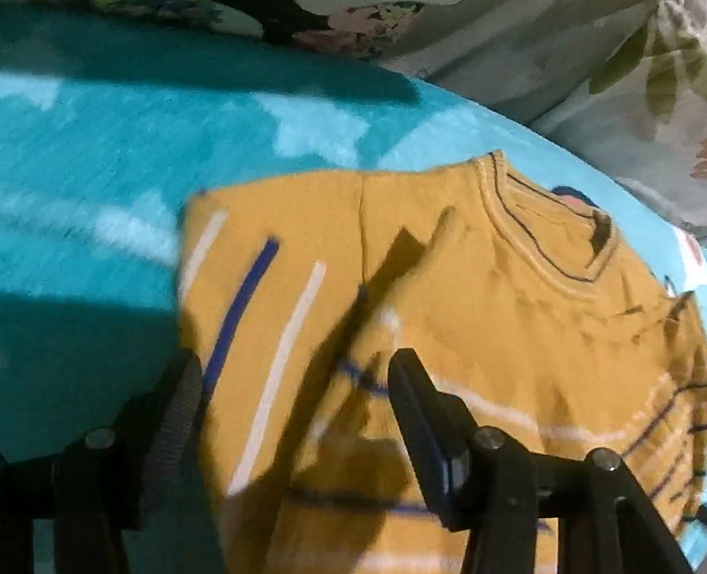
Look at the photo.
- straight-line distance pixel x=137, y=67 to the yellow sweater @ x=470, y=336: 199 mm.
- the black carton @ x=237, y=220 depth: Black carton not found.
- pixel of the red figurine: Not in this picture.
